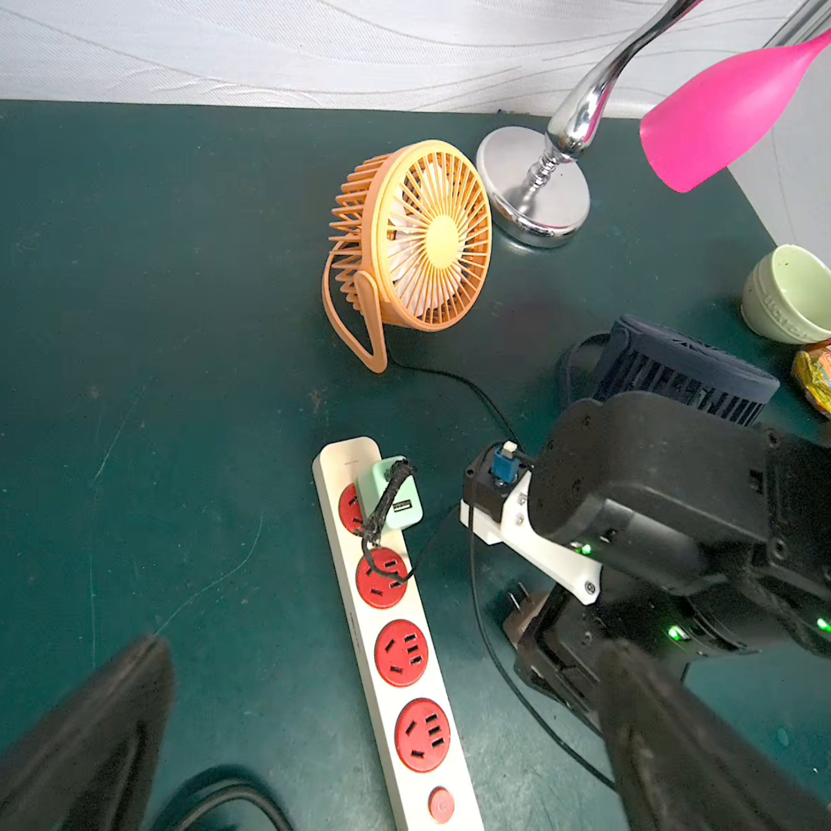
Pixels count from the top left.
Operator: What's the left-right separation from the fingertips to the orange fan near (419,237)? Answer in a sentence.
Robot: I'd say 2.4 cm right.
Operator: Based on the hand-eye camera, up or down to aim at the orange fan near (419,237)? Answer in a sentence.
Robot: Shift up.
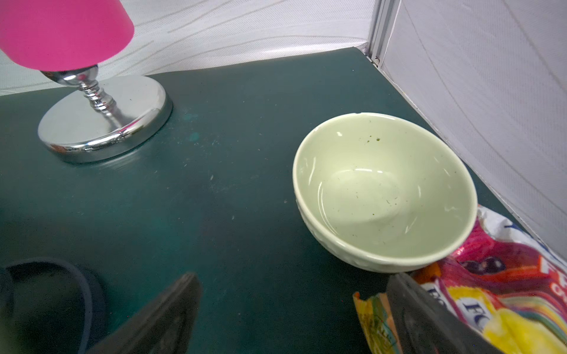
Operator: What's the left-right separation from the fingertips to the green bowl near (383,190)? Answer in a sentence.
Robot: I'd say 8.4 cm right.
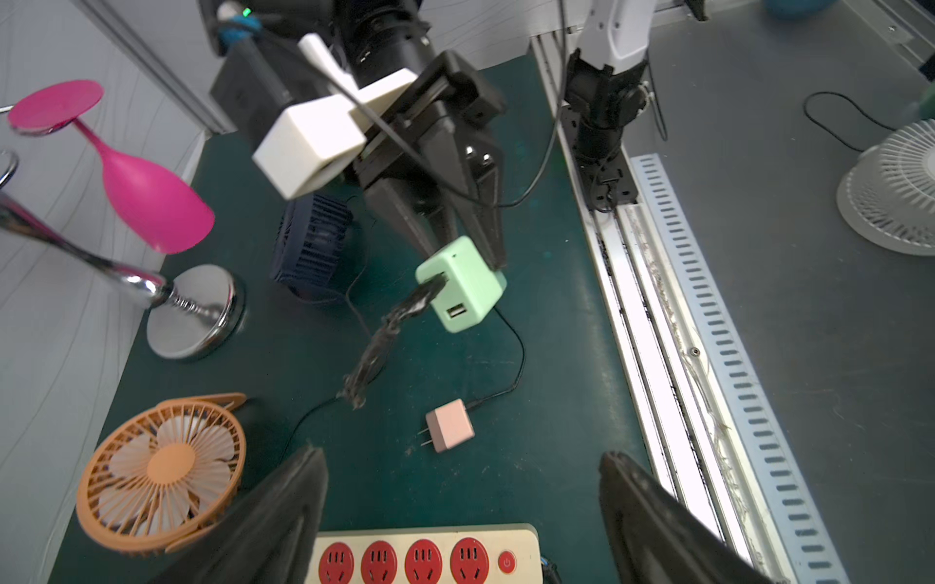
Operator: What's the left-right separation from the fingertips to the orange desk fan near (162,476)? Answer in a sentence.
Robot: I'd say 28.8 cm left.
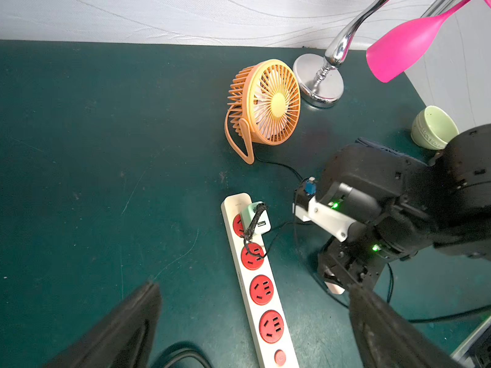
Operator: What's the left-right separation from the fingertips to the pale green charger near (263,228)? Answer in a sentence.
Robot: I'd say 1.1 cm right.
